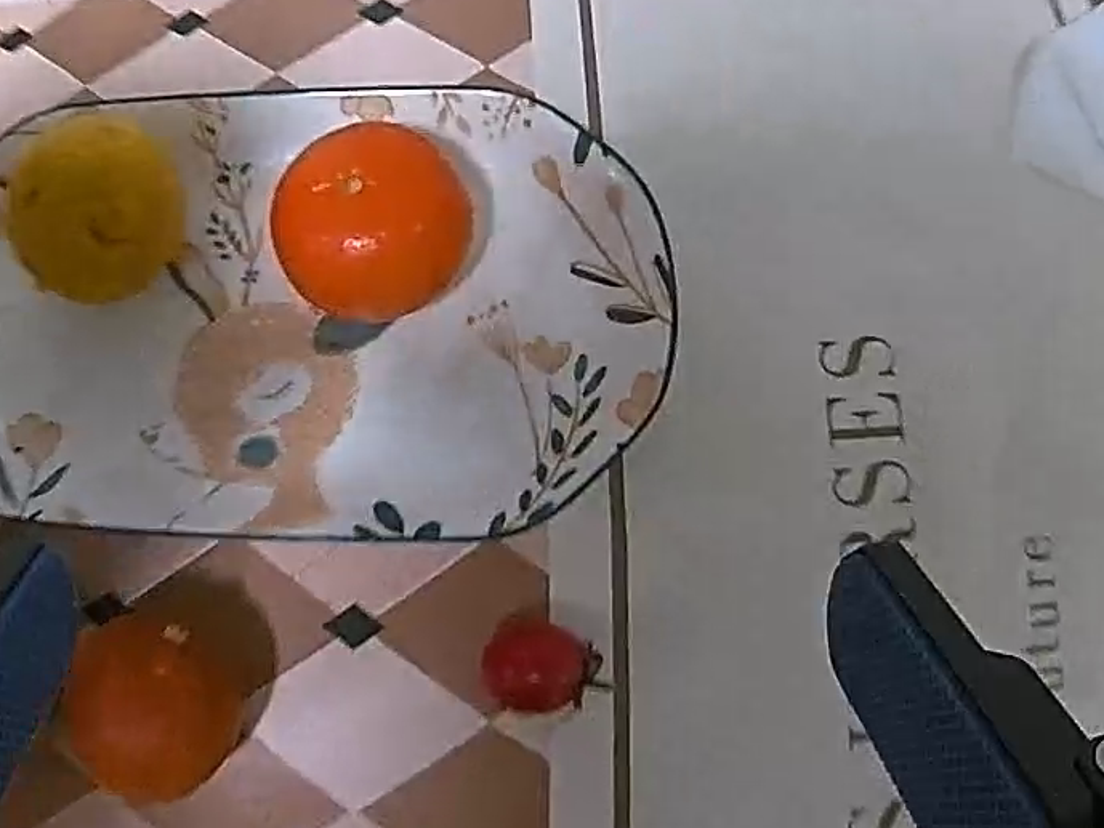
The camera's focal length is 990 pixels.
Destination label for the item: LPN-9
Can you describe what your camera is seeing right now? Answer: I'm looking down at a patterned plate holding a yellow round item and a shiny orange fruit. Below the plate, another orange fruit and a small red round item rest on a surface with a diamond pattern. Part of a pale area with printed lettering is on the right, and my two gripper fingers show at the edges.
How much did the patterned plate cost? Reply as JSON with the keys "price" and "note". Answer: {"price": null, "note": "The price can't be told from the photo."}
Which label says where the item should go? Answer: LPN-9
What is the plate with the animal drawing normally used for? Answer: Serving or holding food
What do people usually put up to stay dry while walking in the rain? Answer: An umbrella
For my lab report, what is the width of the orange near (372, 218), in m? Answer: 0.065 m
